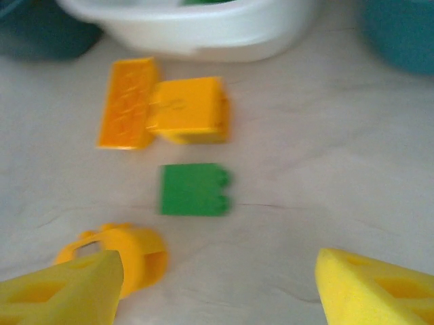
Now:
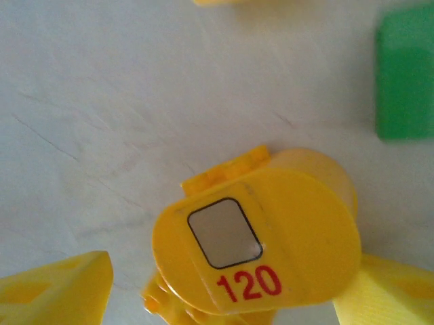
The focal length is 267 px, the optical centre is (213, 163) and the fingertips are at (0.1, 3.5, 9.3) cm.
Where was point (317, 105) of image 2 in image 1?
[144, 198]
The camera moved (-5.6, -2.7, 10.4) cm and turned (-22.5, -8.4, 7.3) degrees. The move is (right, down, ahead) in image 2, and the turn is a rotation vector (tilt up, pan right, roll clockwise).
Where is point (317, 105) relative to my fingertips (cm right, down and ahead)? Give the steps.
In image 1: (144, 198)
Lens distortion: small
With the camera's turn undone = (144, 198) rotated by (22.5, 8.4, -7.3) degrees = (182, 98)
Parallax in x = 182 - 317 = -135 px
Pixels from centre = 182 - 213 = -31 px
Depth = (focal length * move right - pixels from centre * move ahead) / parallax = (267 * (-5.6) - (-31) * 10.4) / (-135) = (-1495.2 - (-322.4)) / (-135) = -1172.8 / (-135) = 8.7 cm
Right of the camera = (x - centre x) * depth / focal length = (317 - 213) * 8.7 / 267 = 3.4 cm
Down from the camera = (y - centre y) * depth / focal length = (105 - 163) * 8.7 / 267 = -1.9 cm
From the fingertips = (right, down, depth) - fingertips = (3.4, -1.9, 8.7) - (0.1, 3.5, 9.3) = (3.3, -5.4, -0.6) cm
Between the fingers? no
